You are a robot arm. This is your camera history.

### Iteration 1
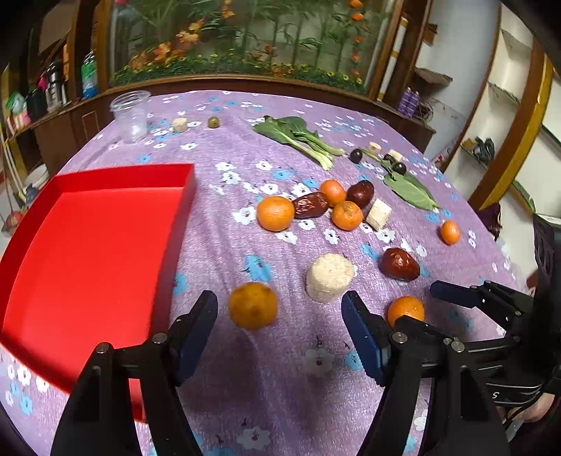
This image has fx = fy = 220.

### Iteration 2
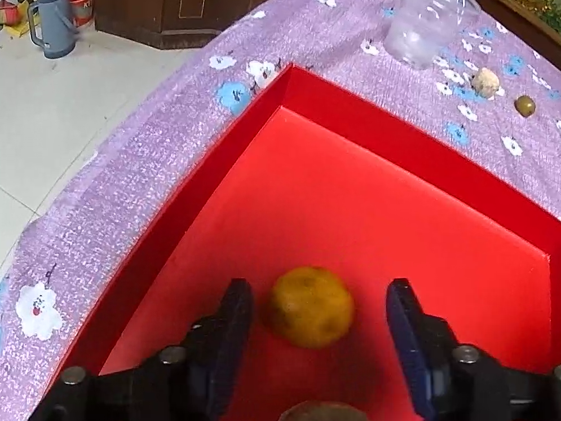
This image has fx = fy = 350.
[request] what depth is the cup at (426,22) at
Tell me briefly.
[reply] Depth: 27.1 centimeters.
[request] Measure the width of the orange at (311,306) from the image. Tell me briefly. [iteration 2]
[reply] 3.2 centimeters
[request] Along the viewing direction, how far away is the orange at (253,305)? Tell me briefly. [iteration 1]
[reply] Approximately 13.1 centimeters.
